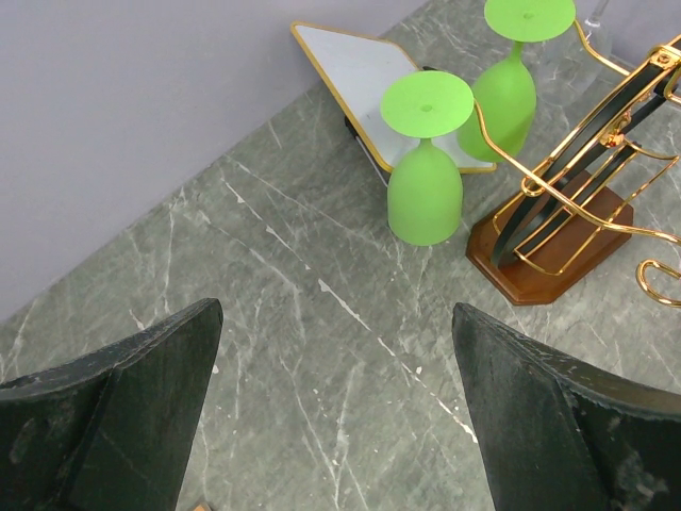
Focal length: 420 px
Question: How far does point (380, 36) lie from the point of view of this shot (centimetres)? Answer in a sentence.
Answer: Point (380, 36) lies at roughly 73.9 centimeters from the camera.

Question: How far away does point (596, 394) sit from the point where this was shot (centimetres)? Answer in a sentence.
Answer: In camera coordinates, point (596, 394) has a depth of 7.2 centimeters.

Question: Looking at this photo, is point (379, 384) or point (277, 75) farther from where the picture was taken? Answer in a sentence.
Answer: Comparing point (379, 384) with point (277, 75), the object at greater depth is point (277, 75).

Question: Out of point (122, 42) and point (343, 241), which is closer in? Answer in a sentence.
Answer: Between point (343, 241) and point (122, 42), the nearer to the camera turns out to be point (122, 42).

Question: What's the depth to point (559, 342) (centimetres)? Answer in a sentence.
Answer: Judging by eye, point (559, 342) is 50.2 centimeters from the camera.

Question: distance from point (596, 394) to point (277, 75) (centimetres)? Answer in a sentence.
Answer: In the real scene, point (596, 394) and point (277, 75) are separated by 65.6 centimeters, point to point.

